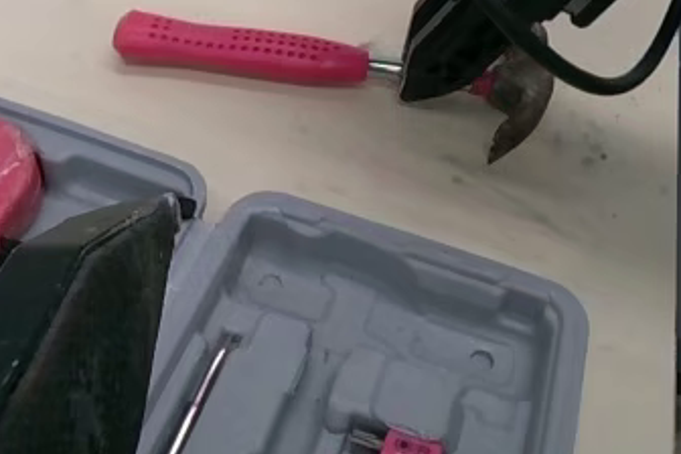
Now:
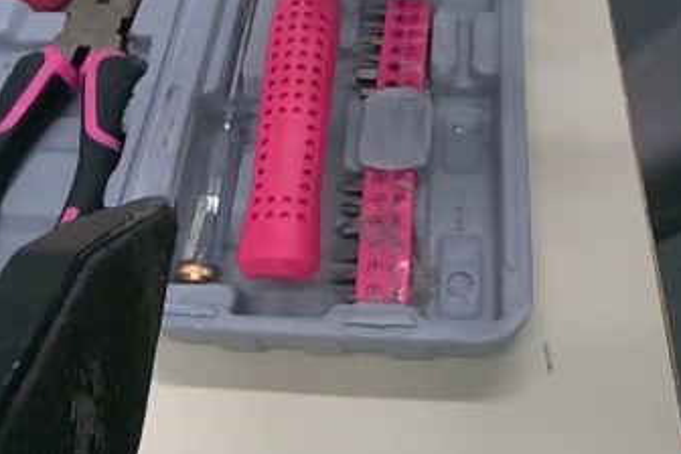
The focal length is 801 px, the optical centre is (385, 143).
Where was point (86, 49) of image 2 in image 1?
out of view
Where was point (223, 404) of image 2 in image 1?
out of view
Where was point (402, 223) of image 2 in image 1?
out of view
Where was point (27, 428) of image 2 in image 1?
on the gripper
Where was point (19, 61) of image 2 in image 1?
out of view
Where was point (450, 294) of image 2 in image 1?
out of view
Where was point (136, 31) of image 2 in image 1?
hidden
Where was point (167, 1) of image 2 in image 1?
hidden
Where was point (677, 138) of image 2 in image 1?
out of view
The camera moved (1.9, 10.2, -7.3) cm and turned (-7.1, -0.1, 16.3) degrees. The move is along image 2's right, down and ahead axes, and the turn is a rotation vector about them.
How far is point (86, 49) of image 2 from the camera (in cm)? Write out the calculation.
In image 1: out of view, so can't triangulate
Depth ≈ 29.7 cm
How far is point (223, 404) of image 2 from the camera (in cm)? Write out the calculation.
In image 1: out of view, so can't triangulate
Depth ≈ 22.7 cm
